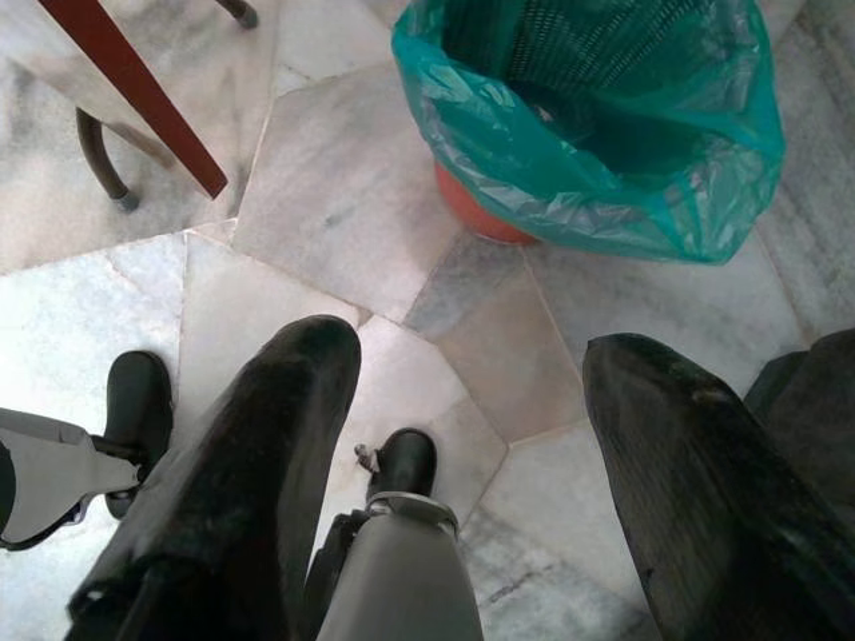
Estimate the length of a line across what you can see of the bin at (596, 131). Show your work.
True span ≈ 26.1 cm
Edges: (420, 131), (782, 131)
Span in pixels = 782 - 420 = 362 px
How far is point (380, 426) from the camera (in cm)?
64.3
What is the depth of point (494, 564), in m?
0.63
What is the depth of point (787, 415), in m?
0.54
